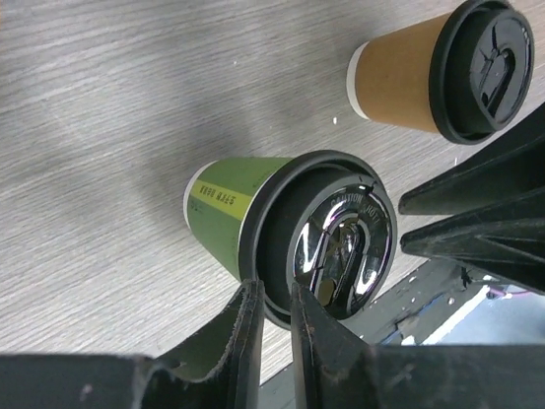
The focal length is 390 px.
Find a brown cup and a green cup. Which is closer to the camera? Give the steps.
Brown cup: at (424, 76), depth ≈ 23.6 cm
Green cup: at (307, 219), depth ≈ 16.3 cm
Comparison: 16.3 < 23.6
Closer: green cup
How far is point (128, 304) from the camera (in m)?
0.250
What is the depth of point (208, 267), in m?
0.278
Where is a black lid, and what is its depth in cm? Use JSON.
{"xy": [481, 71], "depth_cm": 23.2}
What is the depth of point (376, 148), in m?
0.347
